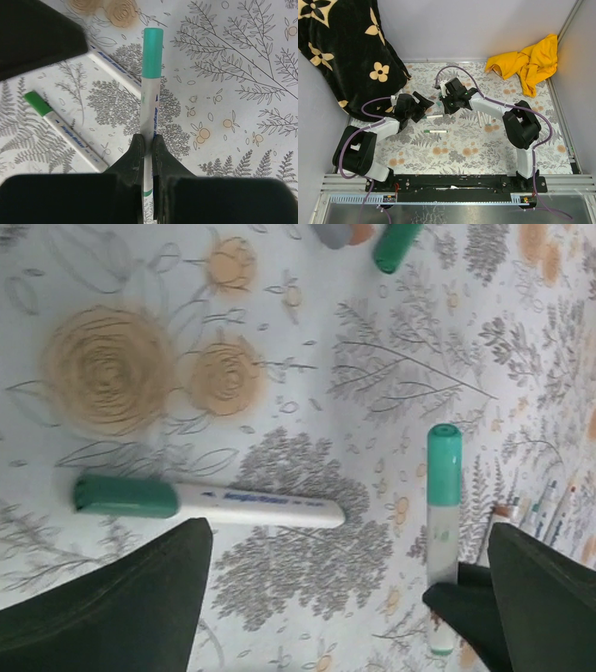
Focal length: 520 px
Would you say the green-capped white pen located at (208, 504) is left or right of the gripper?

Left.

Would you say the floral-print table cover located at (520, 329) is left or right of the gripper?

Right.

